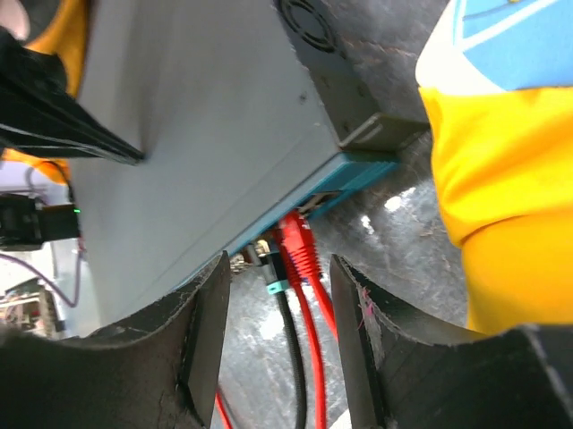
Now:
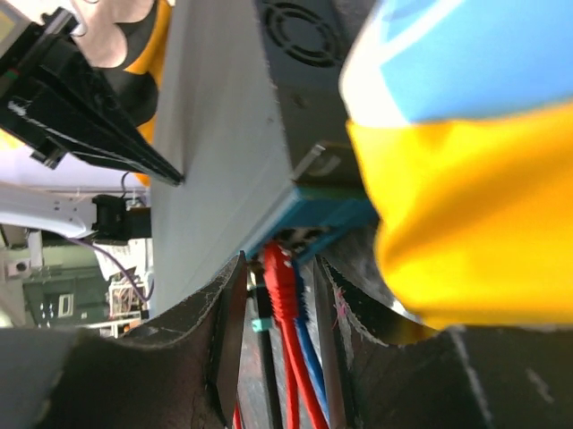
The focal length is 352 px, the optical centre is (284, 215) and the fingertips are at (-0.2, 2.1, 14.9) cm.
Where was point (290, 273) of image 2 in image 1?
[309, 235]
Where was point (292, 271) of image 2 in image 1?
[310, 233]
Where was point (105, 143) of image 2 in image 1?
[57, 131]
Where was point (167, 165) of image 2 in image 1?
[128, 146]
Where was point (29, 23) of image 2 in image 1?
out of view
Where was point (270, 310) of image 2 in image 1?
[287, 273]
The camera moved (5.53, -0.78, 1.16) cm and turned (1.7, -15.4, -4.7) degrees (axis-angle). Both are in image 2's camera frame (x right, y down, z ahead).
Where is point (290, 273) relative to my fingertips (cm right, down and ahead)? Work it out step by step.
In image 1: (309, 235)
Lens distortion: small
With the camera's turn undone = (309, 235) rotated by (-1.7, 15.4, 4.7) degrees = (406, 253)
Disparity in x = 406 - 290 = 116 px
Pixels from centre = 406 - 284 = 122 px
Depth = (focal length * move right - pixels from centre * move ahead) / disparity = (352 * 5.53 - 122 * 1.16) / 116 = (1946.56 - 141.52) / 116 = 1805.04 / 116 = 15.6 cm
Right of the camera = (x - centre x) * depth / focal length = (290 - 284) * 15.6 / 352 = 0.3 cm
Down from the camera = (y - centre y) * depth / focal length = (273 - 215) * 15.6 / 352 = 2.6 cm
Offset = (right, down, depth) - fingertips = (0.3, 2.6, 15.6) - (-0.2, 2.1, 14.9) = (0.5, 0.5, 0.7) cm
Between the fingers? yes
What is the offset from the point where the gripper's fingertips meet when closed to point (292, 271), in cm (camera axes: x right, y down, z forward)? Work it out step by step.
In image 1: (310, 233)
Lens distortion: small
With the camera's turn undone = (310, 233) rotated by (-1.7, 15.4, 4.7) degrees = (407, 251)
Disparity in x = 407 - 292 = 115 px
Pixels from centre = 407 - 284 = 123 px
Depth = (focal length * move right - pixels from centre * move ahead) / disparity = (352 * 5.53 - 123 * 1.16) / 115 = (1946.56 - 142.68) / 115 = 1803.88 / 115 = 15.7 cm
Right of the camera = (x - centre x) * depth / focal length = (292 - 284) * 15.7 / 352 = 0.4 cm
Down from the camera = (y - centre y) * depth / focal length = (271 - 215) * 15.7 / 352 = 2.5 cm
Offset = (right, down, depth) - fingertips = (0.4, 2.5, 15.7) - (-0.2, 2.1, 14.9) = (0.6, 0.4, 0.8) cm
Between the fingers? yes
